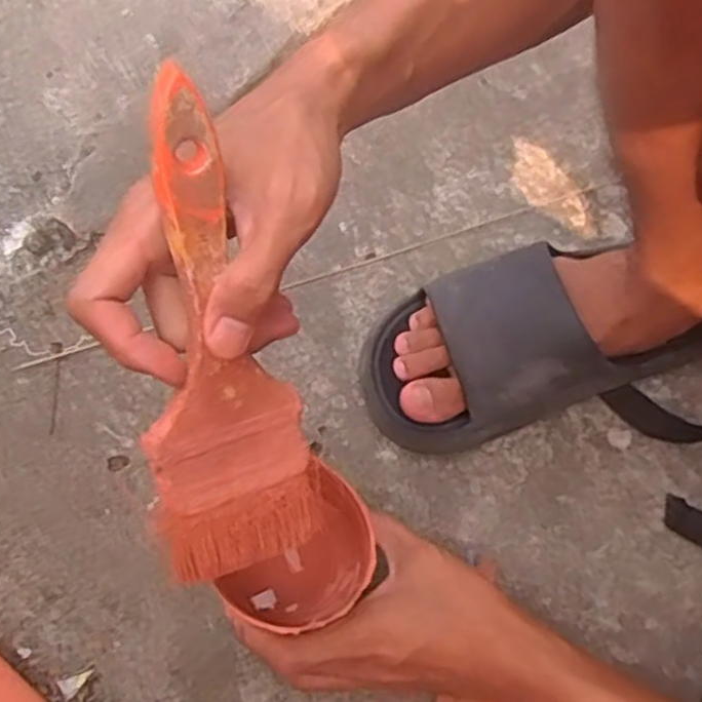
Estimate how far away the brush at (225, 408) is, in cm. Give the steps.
Opposite edges: (158, 69), (248, 566)
Actual size across the line of sight: about 18.8 cm
Size in pixels = sqrt((248 - 158)^2 + (566 - 69)^2) = 505 px
Focal length: about 780 px
Distance = focal length * actual size / size in pixels = 780 * 18.8 / 505 = 29.0 cm
